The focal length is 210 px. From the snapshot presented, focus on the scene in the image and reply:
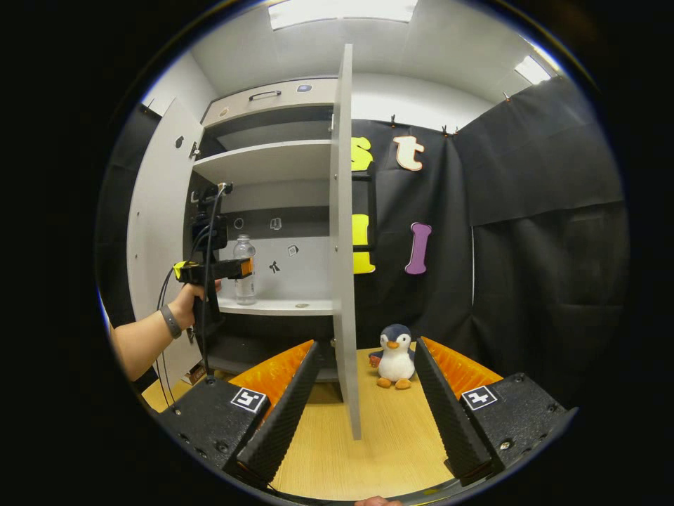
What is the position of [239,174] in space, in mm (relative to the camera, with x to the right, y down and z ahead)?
(-348, -314, 626)

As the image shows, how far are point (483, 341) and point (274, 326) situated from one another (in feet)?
3.45

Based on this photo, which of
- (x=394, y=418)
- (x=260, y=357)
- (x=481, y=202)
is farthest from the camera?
(x=481, y=202)

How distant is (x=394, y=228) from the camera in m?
0.96

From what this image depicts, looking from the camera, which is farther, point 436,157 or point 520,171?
point 436,157

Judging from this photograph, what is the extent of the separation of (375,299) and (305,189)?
0.62 m

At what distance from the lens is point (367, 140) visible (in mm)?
944

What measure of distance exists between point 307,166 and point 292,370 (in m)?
0.65

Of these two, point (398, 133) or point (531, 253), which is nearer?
point (531, 253)

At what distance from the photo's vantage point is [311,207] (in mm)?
772

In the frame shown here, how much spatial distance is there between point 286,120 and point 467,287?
1213mm

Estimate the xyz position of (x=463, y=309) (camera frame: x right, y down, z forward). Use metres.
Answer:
(0.689, 0.343, 0.974)

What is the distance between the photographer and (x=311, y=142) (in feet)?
1.46

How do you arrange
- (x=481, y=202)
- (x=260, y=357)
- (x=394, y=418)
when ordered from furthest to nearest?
(x=481, y=202) → (x=260, y=357) → (x=394, y=418)

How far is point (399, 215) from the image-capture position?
37.80 inches

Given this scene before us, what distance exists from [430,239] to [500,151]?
2.263 feet

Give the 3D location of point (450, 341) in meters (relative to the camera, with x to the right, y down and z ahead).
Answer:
(0.634, 0.566, 0.978)

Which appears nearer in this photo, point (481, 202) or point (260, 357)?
point (260, 357)

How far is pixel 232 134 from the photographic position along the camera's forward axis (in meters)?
0.56

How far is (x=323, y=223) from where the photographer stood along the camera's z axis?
30.52 inches

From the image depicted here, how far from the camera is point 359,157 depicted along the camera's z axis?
3.083ft

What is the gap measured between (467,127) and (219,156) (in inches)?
49.43

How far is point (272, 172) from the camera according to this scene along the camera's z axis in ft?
2.13
